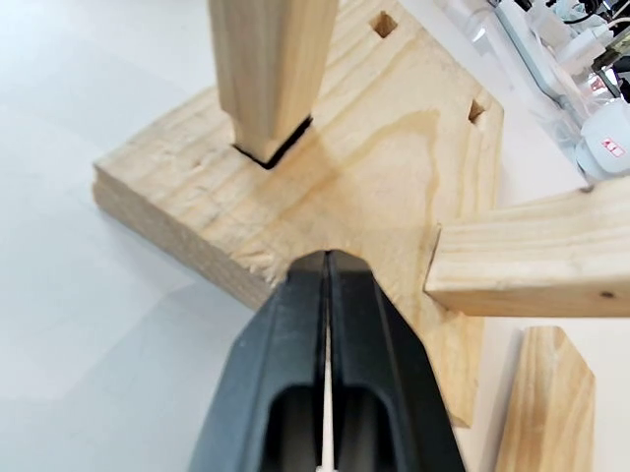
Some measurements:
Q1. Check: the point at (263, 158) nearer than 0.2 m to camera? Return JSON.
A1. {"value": true}

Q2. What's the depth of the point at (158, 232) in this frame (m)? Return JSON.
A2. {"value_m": 0.100}

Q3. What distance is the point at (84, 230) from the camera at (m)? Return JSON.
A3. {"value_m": 0.100}

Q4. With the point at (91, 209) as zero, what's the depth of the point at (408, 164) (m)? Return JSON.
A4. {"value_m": 0.042}

